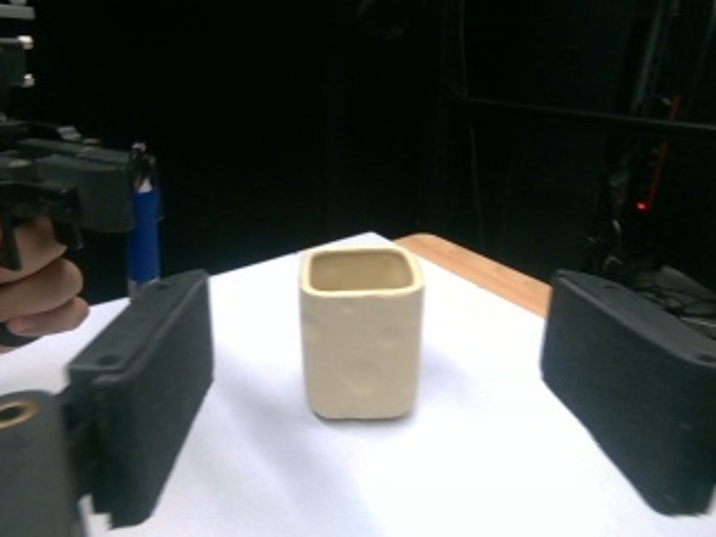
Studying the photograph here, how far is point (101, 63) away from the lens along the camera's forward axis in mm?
979

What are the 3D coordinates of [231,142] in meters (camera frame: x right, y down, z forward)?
(-0.317, -0.316, 1.197)

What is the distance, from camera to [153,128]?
1.07 metres

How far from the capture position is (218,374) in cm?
40.2

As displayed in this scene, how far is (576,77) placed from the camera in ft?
4.72

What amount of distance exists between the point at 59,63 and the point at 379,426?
0.99 meters

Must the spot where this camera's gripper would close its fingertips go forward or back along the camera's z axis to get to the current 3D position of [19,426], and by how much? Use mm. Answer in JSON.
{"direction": "back", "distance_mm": 57}

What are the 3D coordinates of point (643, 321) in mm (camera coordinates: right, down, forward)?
(46, 9, 82)

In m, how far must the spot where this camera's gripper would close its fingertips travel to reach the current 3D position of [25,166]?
0.14

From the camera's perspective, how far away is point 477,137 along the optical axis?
4.932ft

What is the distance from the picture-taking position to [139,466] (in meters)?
0.07

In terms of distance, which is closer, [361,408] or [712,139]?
[361,408]

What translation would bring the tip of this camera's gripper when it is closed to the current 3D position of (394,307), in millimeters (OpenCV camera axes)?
(22, 18, 199)

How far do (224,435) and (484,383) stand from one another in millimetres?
207

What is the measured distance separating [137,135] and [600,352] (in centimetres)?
115.3

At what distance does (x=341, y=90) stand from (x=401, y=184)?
371mm

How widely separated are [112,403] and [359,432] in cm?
30.3

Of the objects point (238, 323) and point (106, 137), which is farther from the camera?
point (106, 137)

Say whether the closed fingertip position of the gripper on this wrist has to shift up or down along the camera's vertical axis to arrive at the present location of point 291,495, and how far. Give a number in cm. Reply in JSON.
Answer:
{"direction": "down", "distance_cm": 13.2}

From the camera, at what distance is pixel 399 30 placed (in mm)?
1401

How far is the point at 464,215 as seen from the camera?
162.2 cm

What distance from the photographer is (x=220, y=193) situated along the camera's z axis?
1.22 m

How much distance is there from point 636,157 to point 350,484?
1981 millimetres

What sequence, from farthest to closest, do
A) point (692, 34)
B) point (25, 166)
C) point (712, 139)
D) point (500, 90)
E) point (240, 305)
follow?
1. point (692, 34)
2. point (500, 90)
3. point (712, 139)
4. point (240, 305)
5. point (25, 166)

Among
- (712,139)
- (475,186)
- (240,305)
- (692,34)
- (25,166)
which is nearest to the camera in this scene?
(25,166)

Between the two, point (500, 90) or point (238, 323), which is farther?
point (500, 90)

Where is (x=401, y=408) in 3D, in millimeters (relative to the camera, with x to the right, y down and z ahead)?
(31, 100, 350)
